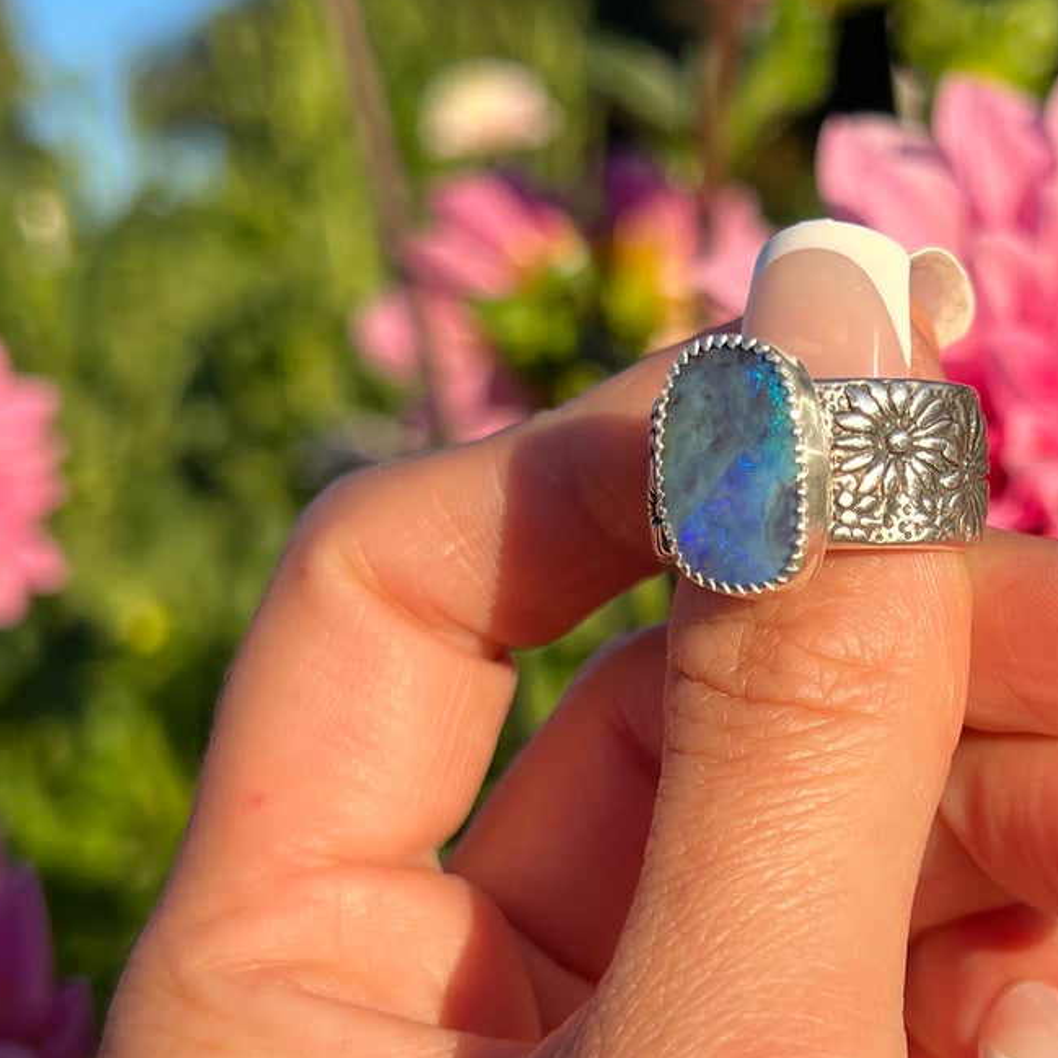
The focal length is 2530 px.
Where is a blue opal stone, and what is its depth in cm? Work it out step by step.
Position in the image: (732, 470)
Endpoints: (719, 348), (745, 592)
Size in pixels = sqrt((745 - 719)^2 + (592 - 348)^2) = 245 px
Physical size: about 1.6 cm
Depth = focal length * physical size / size in pixels = 2530 * 1.6 / 245 = 16.5 cm
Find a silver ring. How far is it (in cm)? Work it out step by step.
Position in the image: (804, 467)
Endpoints: (651, 467), (990, 463)
Size in pixels = sqrt((990 - 651)^2 + (467 - 463)^2) = 339 px
Physical size: about 2.2 cm
Depth = focal length * physical size / size in pixels = 2530 * 2.2 / 339 = 16.4 cm
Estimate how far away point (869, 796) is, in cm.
16.5
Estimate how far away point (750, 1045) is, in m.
0.161
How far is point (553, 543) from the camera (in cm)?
20.7
